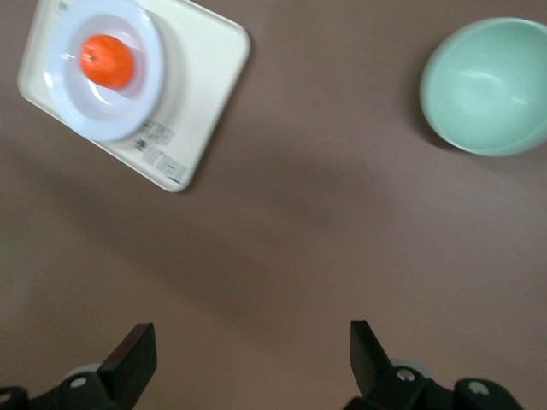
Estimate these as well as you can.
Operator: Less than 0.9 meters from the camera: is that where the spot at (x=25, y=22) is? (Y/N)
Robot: Y
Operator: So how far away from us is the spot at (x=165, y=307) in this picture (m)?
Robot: Looks like 0.556 meters.
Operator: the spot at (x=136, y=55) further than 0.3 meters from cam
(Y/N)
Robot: Y
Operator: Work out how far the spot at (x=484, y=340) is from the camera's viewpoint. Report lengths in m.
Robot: It's roughly 0.413 meters from the lens.
